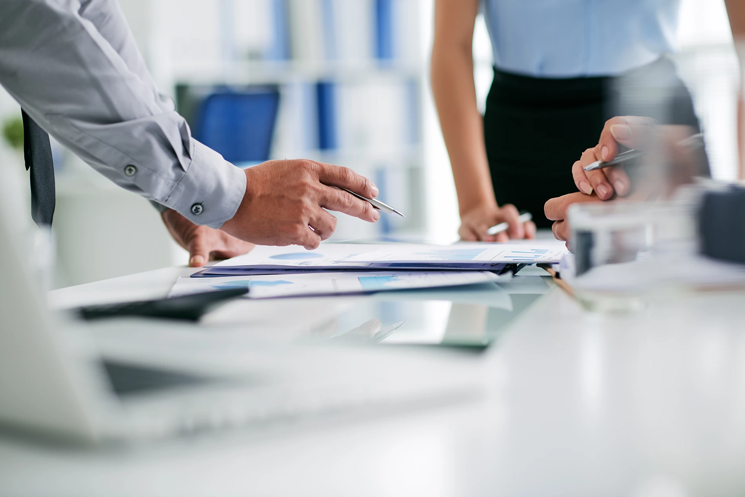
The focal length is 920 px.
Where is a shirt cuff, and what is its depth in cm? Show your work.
Location: (208, 188)
Endpoints: (197, 224), (219, 154)
Span in the image = √((219 - 197)² + (224 - 154)²) = 73 px
Actual span ≈ 7.3 cm
Depth = focal length × actual span / span in the image = 920 × 7.3 / 73 = 92.0 cm
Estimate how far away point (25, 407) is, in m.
0.488
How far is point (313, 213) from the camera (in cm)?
92.0
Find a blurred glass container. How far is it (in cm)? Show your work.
Location: (631, 249)
Endpoints: (571, 283), (696, 209)
Span in the image = √((696 - 571)² + (283 - 209)²) = 145 px
Actual span ≈ 11.3 cm
Depth = focal length × actual span / span in the image = 920 × 11.3 / 145 = 71.7 cm
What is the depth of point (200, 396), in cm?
51.1
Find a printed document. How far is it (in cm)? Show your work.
Location: (331, 282)
Endpoints: (173, 288), (509, 276)
Span in the image = √((509 - 173)² + (288 - 276)²) = 336 px
Actual span ≈ 30.3 cm
Depth = focal length × actual span / span in the image = 920 × 30.3 / 336 = 83.0 cm
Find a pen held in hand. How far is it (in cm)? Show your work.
Location: (371, 200)
Endpoints: (284, 157), (404, 217)
Span in the image = √((404 - 284)² + (217 - 157)²) = 134 px
Actual span ≈ 13.7 cm
Depth = focal length × actual span / span in the image = 920 × 13.7 / 134 = 94.1 cm
